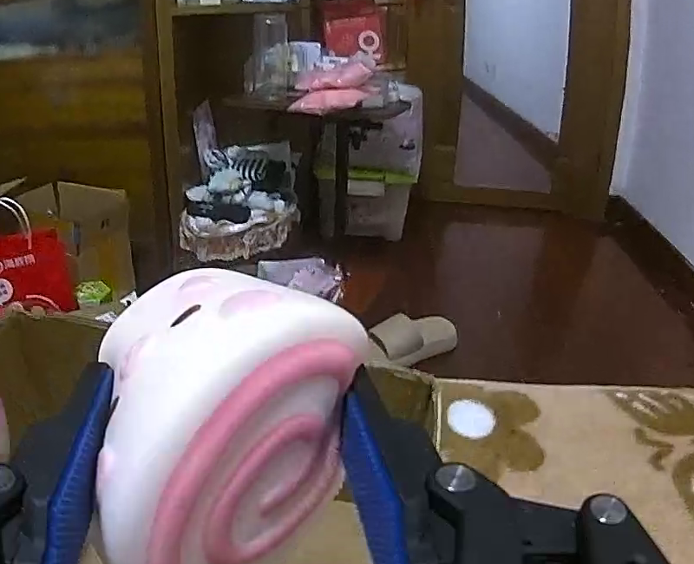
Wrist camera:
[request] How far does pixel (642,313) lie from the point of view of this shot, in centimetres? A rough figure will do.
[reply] Along the camera's viewing axis, pixel (642,313) is 143 centimetres out.
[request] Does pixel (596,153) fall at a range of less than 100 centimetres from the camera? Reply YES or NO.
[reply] NO
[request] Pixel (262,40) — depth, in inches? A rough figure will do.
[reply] Relative to the camera, pixel (262,40) sits at a depth of 44 inches.
